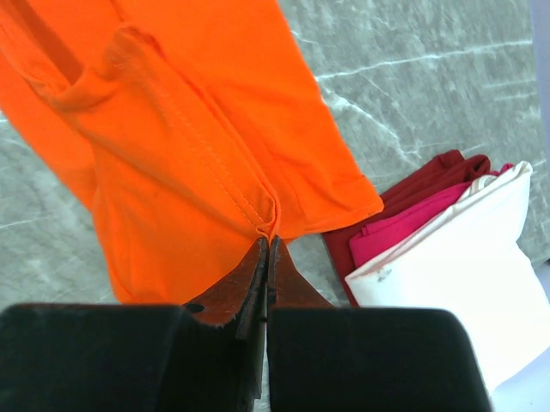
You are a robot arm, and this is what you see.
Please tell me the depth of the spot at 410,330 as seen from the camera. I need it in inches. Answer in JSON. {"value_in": 1.3}
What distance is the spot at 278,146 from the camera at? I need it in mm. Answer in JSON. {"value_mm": 303}
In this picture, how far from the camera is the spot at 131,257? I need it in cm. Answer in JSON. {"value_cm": 24.6}
